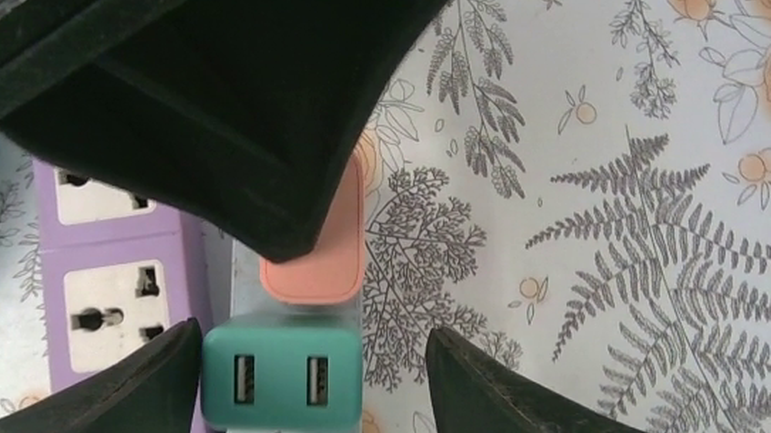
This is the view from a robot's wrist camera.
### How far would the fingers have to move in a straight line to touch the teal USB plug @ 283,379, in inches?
0.7 in

